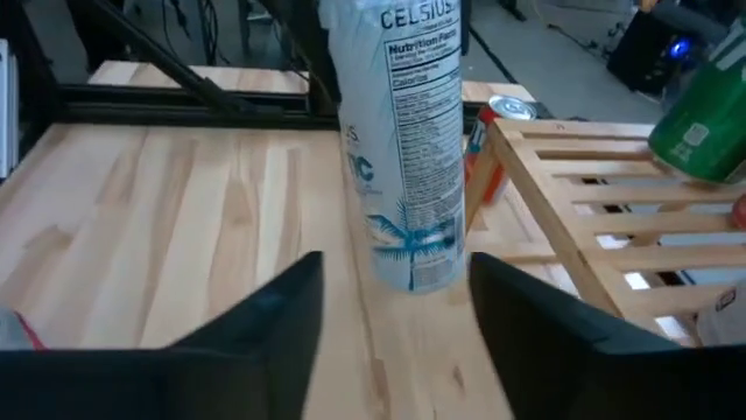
> Which way does the red can near x=504, y=106 travel if it's shoved inward, toward the photo's middle, left or right?
Left
> If only the right half of the picture were kept, would the red can near x=504, y=106 be cropped out?
No
